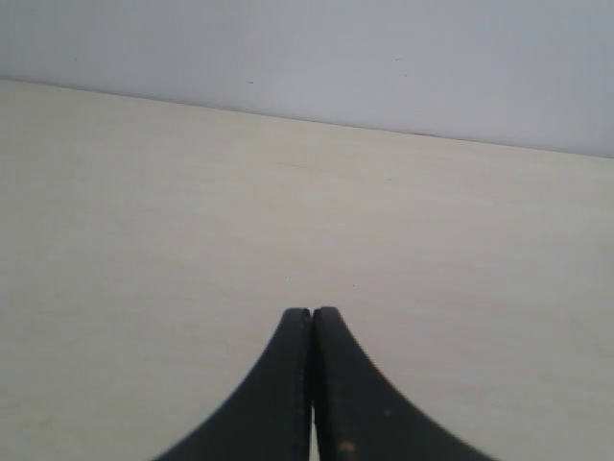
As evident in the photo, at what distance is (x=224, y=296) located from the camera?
1.197 feet

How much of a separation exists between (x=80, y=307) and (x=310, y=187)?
0.831 ft

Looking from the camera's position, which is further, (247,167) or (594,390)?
(247,167)

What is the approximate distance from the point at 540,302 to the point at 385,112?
333 mm

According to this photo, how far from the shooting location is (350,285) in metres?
0.389

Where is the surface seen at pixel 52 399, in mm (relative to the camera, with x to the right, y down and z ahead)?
(-150, 111, 283)

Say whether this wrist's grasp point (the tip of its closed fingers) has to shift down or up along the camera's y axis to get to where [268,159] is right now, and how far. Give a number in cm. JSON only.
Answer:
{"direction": "up", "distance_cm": 9.3}

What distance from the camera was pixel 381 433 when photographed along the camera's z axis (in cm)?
6.6

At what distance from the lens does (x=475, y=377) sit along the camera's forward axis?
0.328m

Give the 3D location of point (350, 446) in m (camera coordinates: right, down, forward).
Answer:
(0.006, 0.031, 0.063)

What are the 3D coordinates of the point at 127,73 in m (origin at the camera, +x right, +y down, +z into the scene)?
(-0.240, -0.185, 0.640)

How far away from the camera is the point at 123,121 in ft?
1.928

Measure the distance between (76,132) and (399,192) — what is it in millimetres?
377

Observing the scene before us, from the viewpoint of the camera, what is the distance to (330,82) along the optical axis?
24.56 inches

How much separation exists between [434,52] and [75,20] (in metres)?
0.453

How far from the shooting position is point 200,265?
15.35 inches

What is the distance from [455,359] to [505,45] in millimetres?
414

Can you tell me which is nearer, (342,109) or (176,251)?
(176,251)

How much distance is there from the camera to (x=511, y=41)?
0.577m

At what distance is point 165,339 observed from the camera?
1.071 ft

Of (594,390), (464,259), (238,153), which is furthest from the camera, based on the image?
(238,153)

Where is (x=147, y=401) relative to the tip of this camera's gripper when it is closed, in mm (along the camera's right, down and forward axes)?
(-97, 81, 167)

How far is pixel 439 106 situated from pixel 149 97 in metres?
0.396

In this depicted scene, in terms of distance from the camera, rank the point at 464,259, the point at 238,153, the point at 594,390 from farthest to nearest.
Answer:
the point at 238,153, the point at 464,259, the point at 594,390

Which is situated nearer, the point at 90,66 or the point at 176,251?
the point at 176,251

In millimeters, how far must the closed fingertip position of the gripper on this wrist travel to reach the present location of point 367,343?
235

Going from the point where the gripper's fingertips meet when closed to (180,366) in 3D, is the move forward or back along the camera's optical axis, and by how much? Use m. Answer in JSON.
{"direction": "forward", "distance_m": 0.190}
